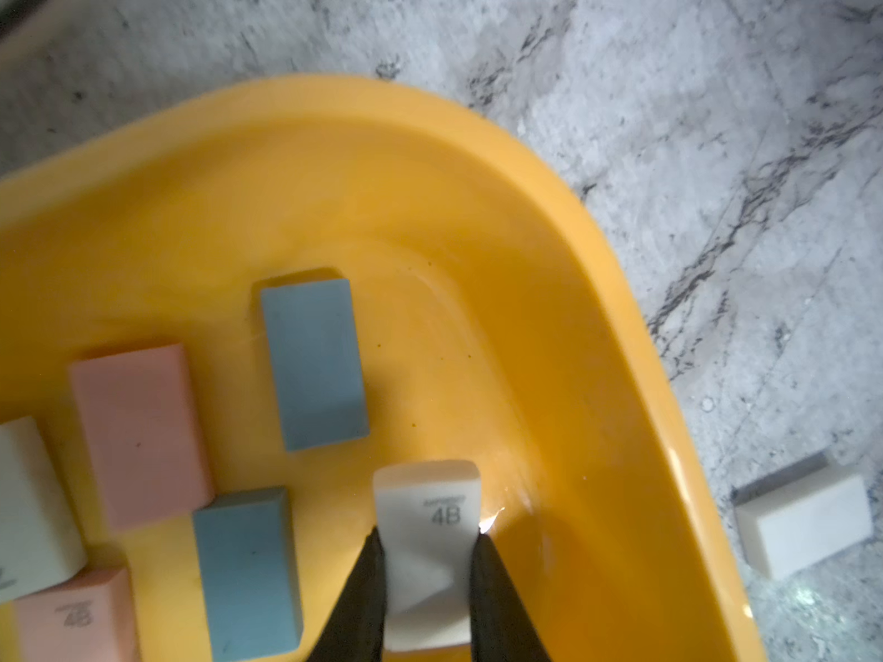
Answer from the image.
Q1. How do the slate-blue rectangular eraser located at (308, 311) and the white rectangular rubber eraser located at (808, 519) compare, which is closer to the camera?
A1. slate-blue rectangular eraser

Q2. how wide would u say the slate-blue rectangular eraser located at (308, 311) is
Use meters. Just the number.
A2. 0.023

Q3. Longest visible extent of the slate-blue rectangular eraser located at (308, 311) in meters? Just the number.
A3. 0.042

Q4. The pale pink rectangular eraser located at (134, 387) length in meters? Just the number.
A4. 0.042

